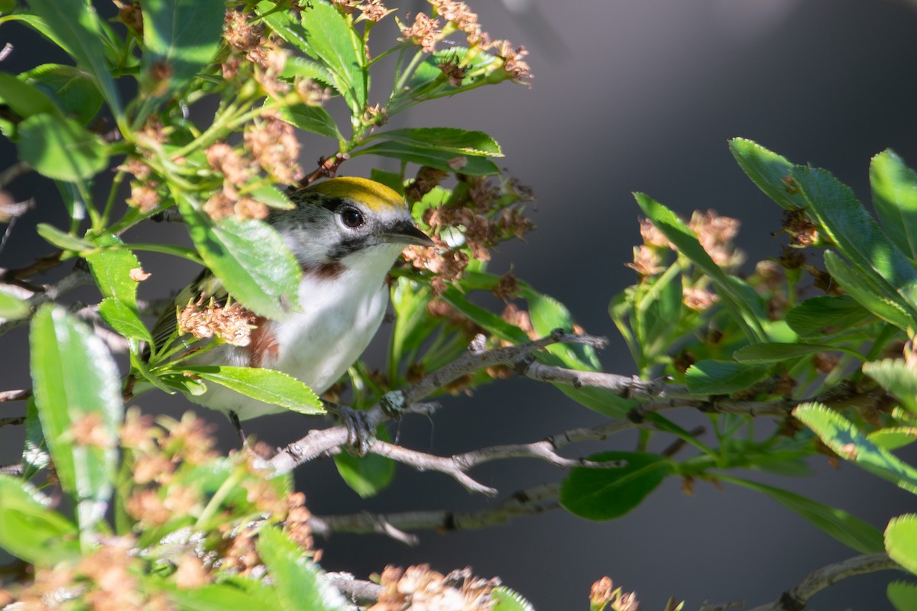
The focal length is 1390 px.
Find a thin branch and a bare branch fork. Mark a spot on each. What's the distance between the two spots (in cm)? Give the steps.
Thin branch: at (537, 449), depth ≈ 27.1 cm
Bare branch fork: at (446, 376), depth ≈ 27.7 cm
Difference across the image ≈ 2.2 cm
Depth difference = 27.7 - 27.1 = 0.6 cm
Total distance = √(difference across the image² + depth difference²) = √(2.2² + 0.6²) = 2.3 cm
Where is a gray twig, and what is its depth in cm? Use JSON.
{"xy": [441, 518], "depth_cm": 33.2}
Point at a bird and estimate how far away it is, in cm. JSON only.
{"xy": [328, 289], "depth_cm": 31.7}
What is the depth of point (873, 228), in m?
0.243
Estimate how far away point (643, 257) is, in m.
0.297
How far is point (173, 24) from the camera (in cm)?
21.3
